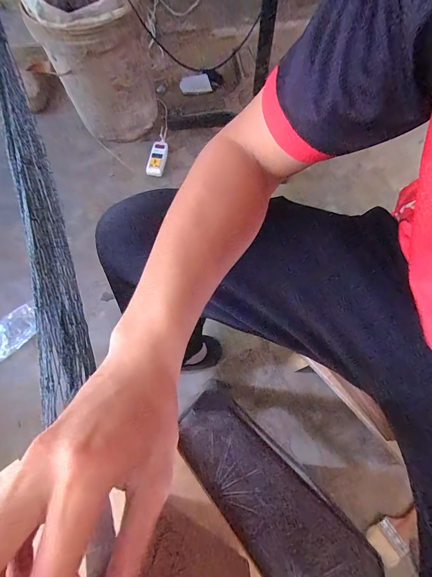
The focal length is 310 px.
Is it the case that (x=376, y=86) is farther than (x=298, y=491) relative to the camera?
No

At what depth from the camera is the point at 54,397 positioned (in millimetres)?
534

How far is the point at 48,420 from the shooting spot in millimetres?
519

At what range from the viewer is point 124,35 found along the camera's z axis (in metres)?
0.811

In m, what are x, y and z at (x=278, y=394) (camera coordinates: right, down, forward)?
(0.156, 0.262, 0.772)

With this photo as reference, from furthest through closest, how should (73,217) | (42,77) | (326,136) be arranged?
(42,77), (73,217), (326,136)

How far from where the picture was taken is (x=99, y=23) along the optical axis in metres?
0.735

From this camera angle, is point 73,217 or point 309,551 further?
point 73,217

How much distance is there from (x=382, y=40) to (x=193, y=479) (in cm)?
38.0

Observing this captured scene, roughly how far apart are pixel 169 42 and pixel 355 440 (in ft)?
4.887

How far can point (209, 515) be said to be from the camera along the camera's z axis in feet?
0.962

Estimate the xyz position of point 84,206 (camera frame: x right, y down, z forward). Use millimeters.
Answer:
(-416, -259, 980)

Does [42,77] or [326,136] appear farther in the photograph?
[42,77]

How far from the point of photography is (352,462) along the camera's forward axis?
70.7cm

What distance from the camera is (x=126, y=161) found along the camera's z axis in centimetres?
104.9

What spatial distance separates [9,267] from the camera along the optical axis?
85.4 cm

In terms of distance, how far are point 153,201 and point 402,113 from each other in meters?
0.259

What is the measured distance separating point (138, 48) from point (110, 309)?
0.783 m

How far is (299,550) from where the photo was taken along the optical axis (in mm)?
300

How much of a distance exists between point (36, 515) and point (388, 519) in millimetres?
814

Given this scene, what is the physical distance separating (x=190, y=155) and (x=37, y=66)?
2.409 ft

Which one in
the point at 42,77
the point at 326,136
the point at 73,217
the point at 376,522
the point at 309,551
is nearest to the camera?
the point at 326,136

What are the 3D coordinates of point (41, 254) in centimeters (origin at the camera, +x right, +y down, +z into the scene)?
(-31.9, -6.3, 57.1)
